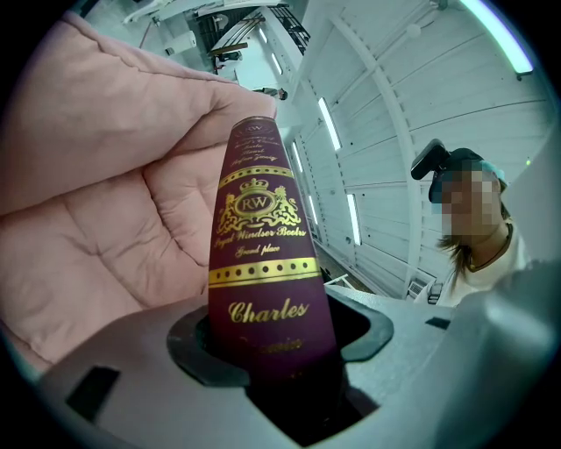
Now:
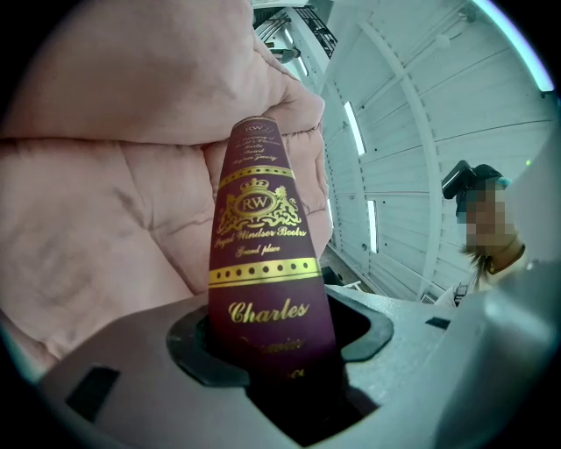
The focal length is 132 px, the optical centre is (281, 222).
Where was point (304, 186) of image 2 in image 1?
hidden
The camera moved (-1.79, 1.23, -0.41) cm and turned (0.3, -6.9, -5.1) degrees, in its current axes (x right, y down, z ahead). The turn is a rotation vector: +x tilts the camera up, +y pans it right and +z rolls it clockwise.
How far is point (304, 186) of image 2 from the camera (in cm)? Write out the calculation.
Match in image 1: hidden, so can't triangulate
Depth ≈ 52.0 cm
